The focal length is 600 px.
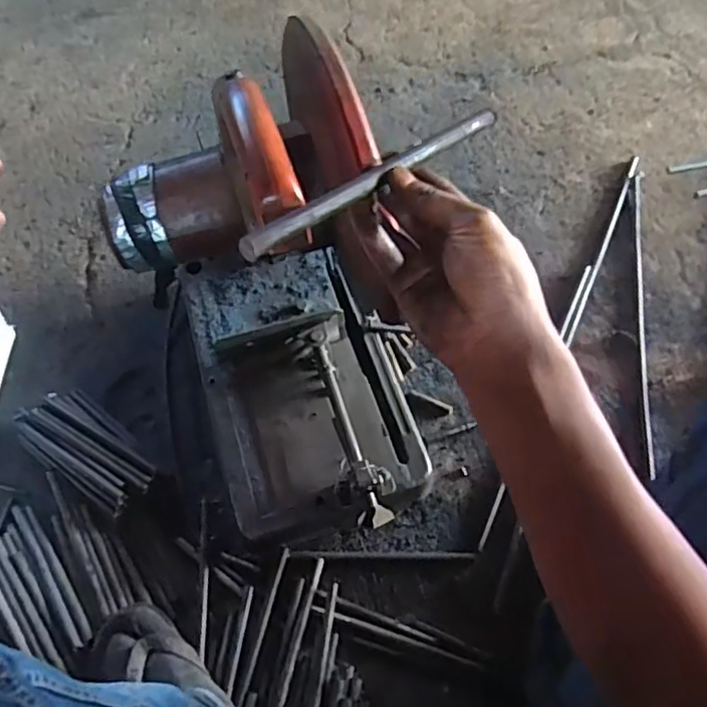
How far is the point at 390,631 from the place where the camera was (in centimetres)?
72.7

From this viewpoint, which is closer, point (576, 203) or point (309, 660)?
point (309, 660)

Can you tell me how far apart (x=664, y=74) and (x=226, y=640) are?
4.225ft

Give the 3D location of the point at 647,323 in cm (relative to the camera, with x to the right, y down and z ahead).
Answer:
(45.4, -4.6, 93.5)

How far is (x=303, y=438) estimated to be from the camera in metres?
0.793

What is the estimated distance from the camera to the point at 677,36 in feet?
4.221

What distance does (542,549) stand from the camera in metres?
0.340

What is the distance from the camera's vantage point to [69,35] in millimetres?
1294

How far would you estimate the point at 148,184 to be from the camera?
1.932 feet

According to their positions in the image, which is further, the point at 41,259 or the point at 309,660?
the point at 41,259

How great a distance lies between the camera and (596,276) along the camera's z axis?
3.197 ft

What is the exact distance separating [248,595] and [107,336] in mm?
456

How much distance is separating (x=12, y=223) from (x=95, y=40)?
0.494 meters

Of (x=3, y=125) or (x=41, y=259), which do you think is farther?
(x=3, y=125)

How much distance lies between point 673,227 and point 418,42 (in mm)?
647

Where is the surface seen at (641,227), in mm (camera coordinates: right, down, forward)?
(489, -214, 1028)

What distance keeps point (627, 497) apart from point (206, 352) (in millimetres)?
648

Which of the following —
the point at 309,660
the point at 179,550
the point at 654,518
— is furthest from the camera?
the point at 179,550

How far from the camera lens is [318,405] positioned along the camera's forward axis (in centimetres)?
81.2

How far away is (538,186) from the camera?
1.077 metres

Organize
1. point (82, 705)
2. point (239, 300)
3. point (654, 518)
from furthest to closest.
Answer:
point (239, 300), point (82, 705), point (654, 518)

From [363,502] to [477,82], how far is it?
90.7cm

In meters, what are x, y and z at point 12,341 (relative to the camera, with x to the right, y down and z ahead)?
(-0.527, -0.018, 0.934)
